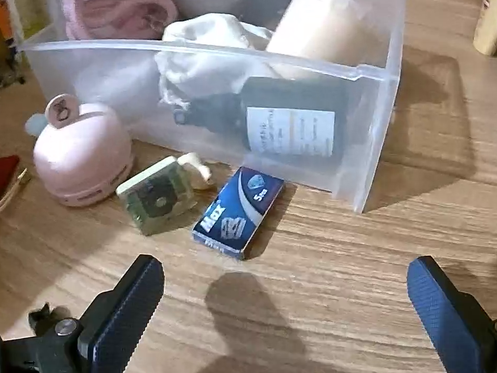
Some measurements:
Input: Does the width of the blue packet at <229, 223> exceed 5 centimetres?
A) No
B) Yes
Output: A
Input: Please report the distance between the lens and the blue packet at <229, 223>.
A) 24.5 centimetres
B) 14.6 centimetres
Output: B
